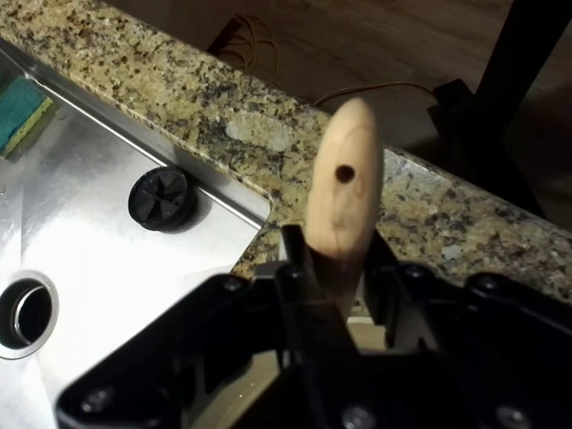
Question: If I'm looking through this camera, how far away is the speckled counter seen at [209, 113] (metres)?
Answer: 0.396 m.

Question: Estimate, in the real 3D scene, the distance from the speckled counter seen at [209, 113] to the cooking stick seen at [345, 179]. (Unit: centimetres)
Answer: 28.5 cm.

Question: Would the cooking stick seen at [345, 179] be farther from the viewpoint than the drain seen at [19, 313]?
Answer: No.

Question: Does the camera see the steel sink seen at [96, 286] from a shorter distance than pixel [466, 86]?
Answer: Yes.

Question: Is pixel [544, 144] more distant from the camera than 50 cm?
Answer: Yes.

